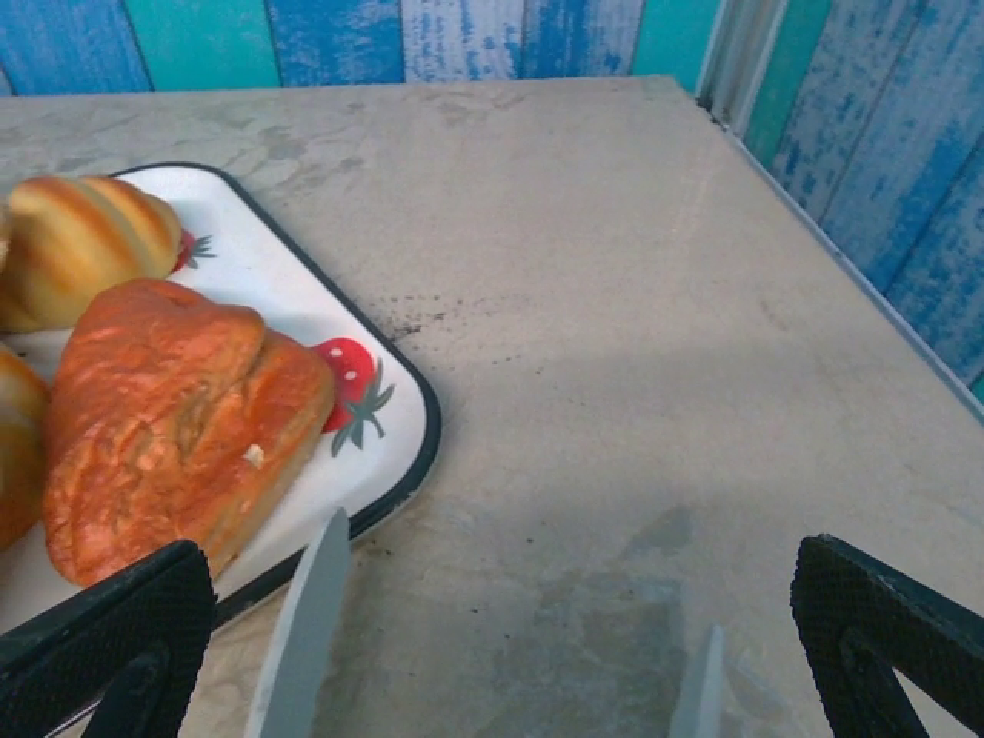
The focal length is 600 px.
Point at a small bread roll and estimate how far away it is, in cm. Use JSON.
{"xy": [22, 388], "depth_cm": 20.2}
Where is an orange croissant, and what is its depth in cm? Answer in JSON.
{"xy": [86, 234], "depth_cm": 25.1}
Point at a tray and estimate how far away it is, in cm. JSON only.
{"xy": [377, 449], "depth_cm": 23.0}
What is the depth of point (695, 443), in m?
0.24
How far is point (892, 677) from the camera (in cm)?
7.7
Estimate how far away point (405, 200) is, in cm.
35.5
